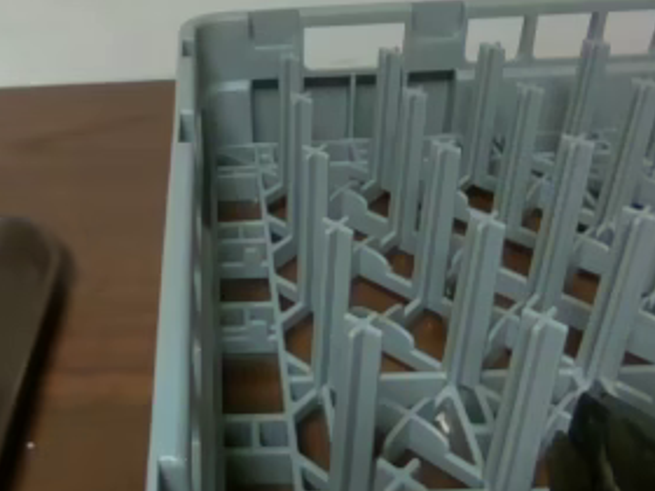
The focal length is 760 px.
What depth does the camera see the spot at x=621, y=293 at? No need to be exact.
0.30 meters
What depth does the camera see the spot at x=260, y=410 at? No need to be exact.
0.31 meters
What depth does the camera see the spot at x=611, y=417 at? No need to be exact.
0.10 meters
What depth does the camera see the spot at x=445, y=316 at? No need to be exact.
0.37 meters
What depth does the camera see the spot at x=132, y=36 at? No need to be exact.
0.57 meters
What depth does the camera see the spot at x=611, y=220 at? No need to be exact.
0.42 meters
